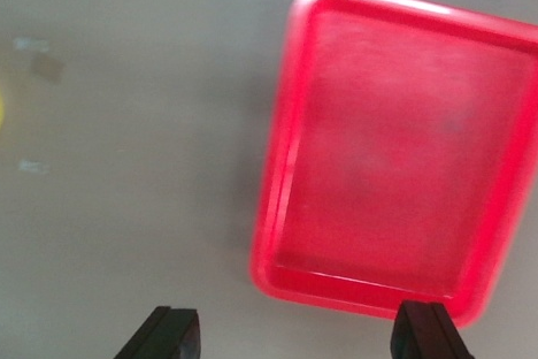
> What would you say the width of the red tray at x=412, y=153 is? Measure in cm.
26.9 cm.
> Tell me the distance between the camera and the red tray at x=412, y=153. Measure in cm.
46.8 cm.
